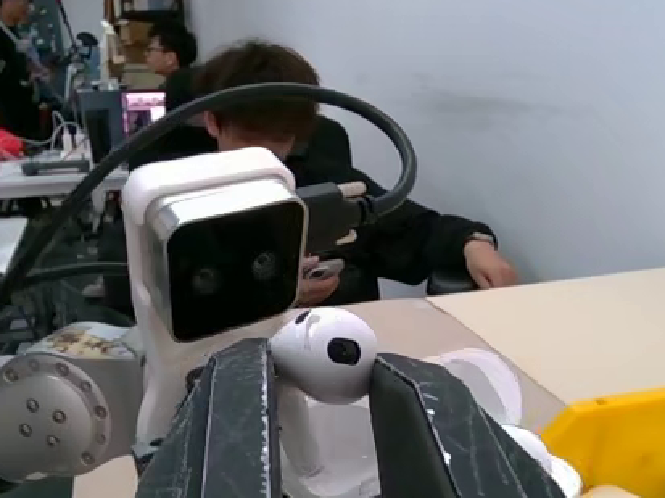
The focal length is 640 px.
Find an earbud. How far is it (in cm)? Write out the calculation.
Location: (324, 350)
Opposite edges: (323, 308), (323, 402)
Span in pixels = 402 - 308 = 94 px
Actual span ≈ 1.5 cm
Distance = focal length × actual span / span in pixels = 640 × 1.5 / 94 = 10.2 cm
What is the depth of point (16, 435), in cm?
26.4
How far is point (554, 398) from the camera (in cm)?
52.7
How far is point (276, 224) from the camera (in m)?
0.17
